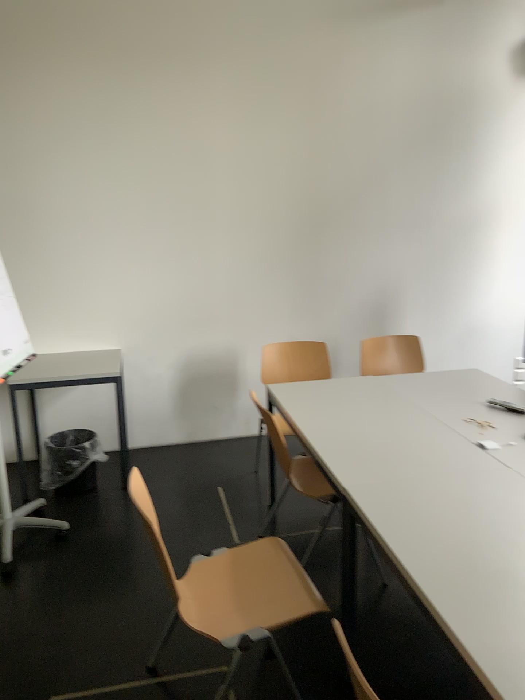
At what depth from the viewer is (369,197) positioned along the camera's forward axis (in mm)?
4090

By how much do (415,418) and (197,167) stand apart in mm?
2232

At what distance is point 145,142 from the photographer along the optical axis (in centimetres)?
368

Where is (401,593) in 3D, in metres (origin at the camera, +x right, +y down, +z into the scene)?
(0.60, 1.07, 2.48)

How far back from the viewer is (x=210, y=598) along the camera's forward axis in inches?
71.7

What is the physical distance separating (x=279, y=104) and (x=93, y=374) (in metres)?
2.11

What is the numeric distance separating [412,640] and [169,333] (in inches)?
96.6

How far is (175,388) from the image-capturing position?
4074 mm

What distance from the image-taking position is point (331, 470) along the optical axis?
79.0 inches

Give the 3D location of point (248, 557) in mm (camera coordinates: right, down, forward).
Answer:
(-43, 746, 2018)

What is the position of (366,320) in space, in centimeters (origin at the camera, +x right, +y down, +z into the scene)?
(77, -16, 427)

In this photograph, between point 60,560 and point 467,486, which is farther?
point 60,560

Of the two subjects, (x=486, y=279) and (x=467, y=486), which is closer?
(x=467, y=486)

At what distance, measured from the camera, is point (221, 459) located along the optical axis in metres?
3.93

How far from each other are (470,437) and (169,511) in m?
1.69

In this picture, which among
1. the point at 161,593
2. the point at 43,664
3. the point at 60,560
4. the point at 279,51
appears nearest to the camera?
the point at 43,664

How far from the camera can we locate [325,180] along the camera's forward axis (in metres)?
4.00

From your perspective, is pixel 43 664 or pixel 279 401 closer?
pixel 43 664

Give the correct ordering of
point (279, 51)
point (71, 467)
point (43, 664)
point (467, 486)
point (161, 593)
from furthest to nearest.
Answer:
point (279, 51), point (71, 467), point (161, 593), point (43, 664), point (467, 486)

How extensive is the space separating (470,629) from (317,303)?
306 centimetres

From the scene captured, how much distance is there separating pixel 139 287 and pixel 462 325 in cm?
242

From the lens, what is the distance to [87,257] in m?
3.75

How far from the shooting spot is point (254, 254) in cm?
400
